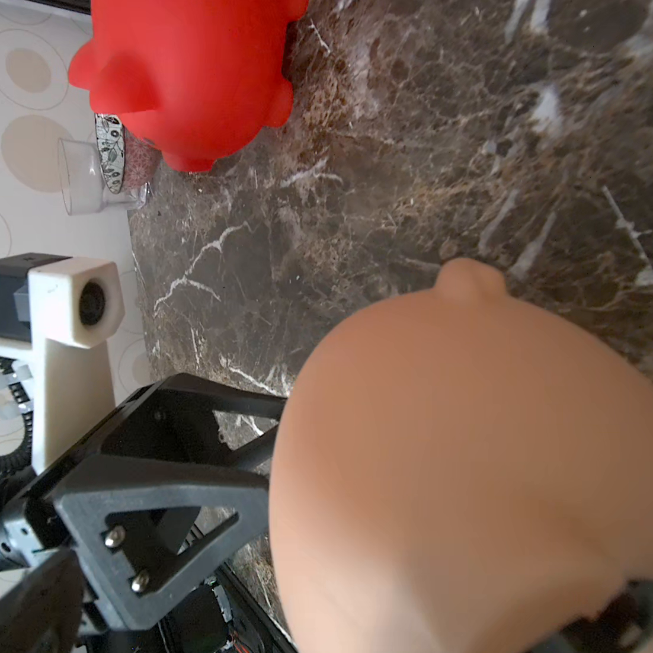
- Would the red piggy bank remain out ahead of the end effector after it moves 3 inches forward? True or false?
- true
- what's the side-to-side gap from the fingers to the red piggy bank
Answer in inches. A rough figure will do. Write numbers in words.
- two inches to the left
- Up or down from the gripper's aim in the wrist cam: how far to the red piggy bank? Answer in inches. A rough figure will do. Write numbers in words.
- four inches up
